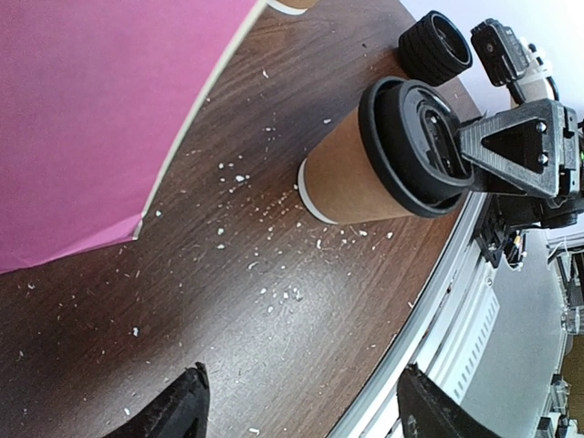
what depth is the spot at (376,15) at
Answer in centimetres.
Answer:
36.3 cm.
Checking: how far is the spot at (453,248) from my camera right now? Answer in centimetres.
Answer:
32.4 cm.
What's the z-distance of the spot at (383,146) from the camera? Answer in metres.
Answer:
0.148 m.
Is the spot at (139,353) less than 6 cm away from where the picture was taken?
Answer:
Nope.
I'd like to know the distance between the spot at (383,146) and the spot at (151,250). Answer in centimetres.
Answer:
14.3 cm.
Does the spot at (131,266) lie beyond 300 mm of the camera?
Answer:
Nope.
